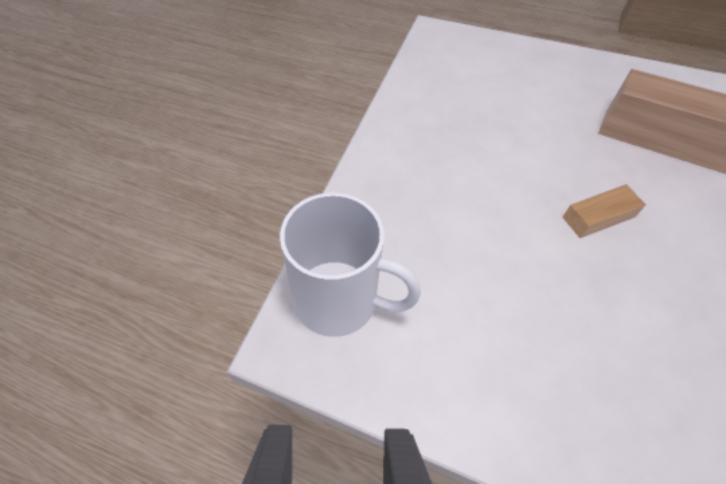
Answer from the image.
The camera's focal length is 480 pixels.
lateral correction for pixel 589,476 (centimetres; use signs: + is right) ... 19
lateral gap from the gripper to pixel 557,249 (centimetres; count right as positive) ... 22
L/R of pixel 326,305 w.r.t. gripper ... left
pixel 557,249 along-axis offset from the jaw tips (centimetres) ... 37
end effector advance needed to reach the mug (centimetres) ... 34
